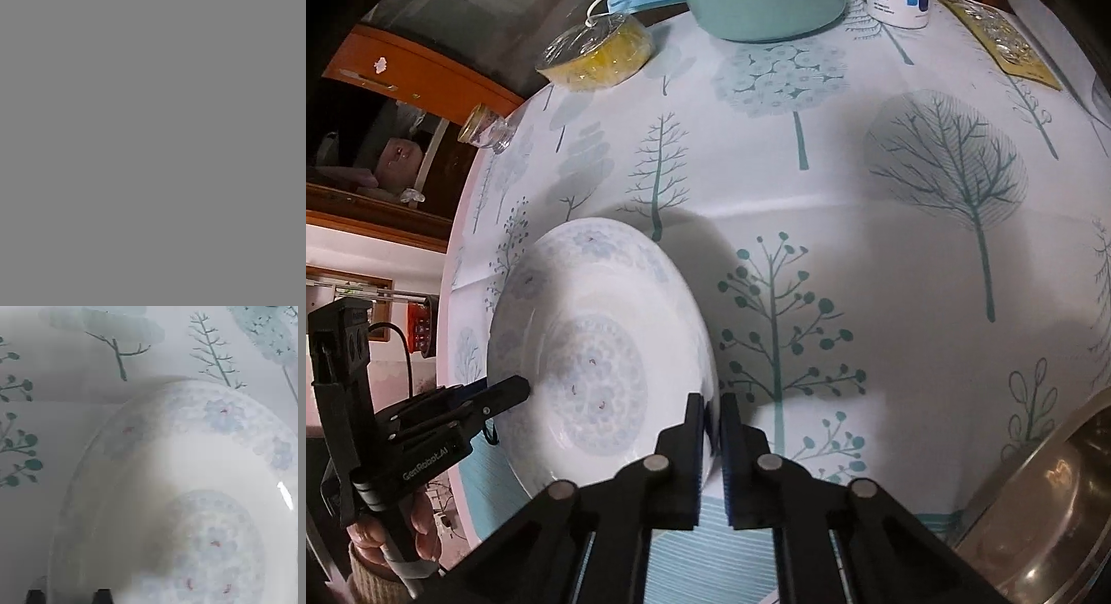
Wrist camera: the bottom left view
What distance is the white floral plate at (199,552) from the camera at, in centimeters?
about 15.9 cm
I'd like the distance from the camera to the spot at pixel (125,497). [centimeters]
about 14.4 cm
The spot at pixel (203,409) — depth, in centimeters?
about 17.3 cm
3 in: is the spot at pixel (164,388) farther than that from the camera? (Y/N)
Y
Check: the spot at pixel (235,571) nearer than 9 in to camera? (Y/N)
Y
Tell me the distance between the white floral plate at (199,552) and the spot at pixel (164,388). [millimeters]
about 86 mm
